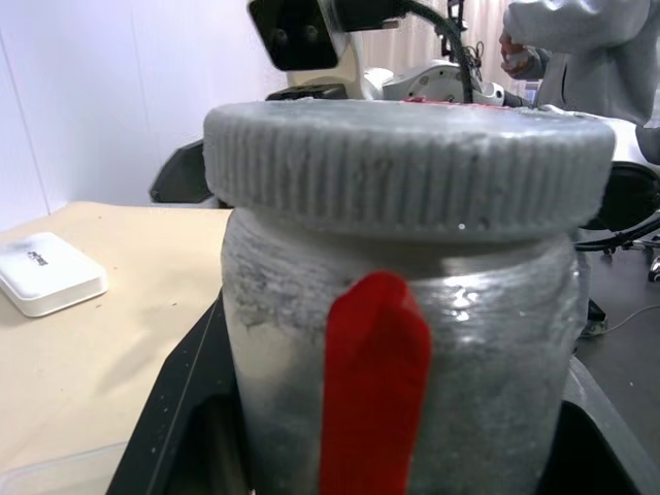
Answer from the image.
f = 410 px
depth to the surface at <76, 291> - 437 mm
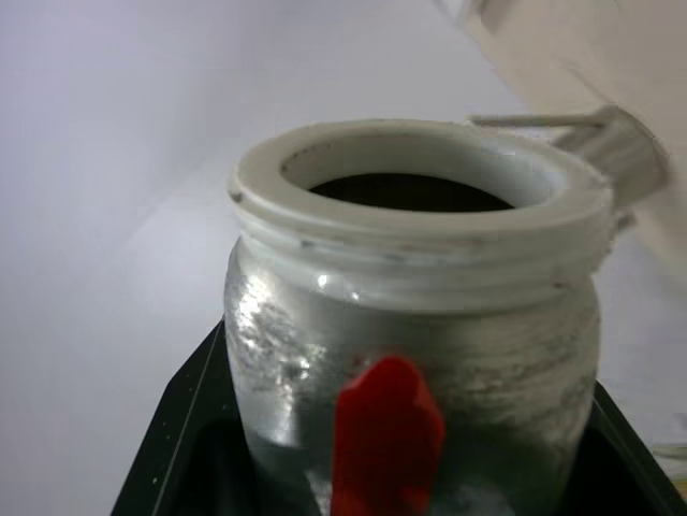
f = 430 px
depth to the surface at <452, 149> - 67 mm
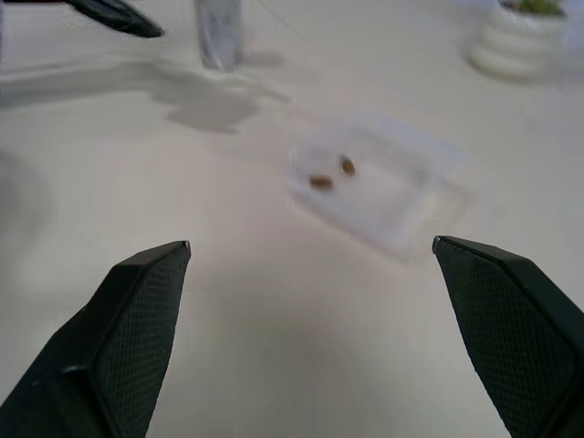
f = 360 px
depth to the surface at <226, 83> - 427 mm
